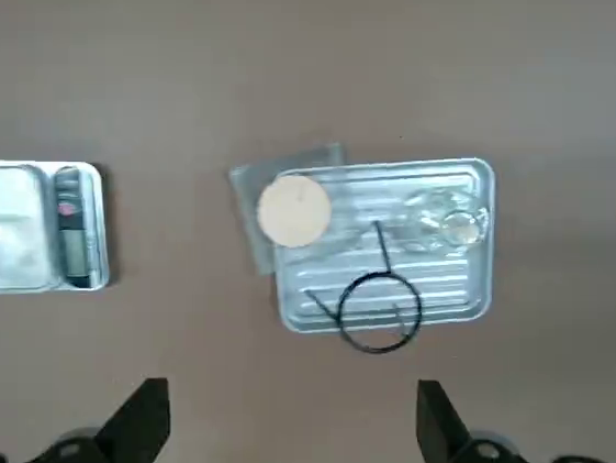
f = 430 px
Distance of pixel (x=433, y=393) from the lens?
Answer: 4.8 in
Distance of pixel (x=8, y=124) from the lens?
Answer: 18.9 in
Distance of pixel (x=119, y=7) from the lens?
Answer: 18.1 in
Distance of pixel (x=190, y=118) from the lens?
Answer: 18.9 in
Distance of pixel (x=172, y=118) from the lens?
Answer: 18.9 in
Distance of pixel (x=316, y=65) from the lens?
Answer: 18.6 in
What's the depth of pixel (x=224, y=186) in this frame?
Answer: 19.5 in
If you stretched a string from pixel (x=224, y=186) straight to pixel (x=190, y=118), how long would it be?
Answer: 3.3 in
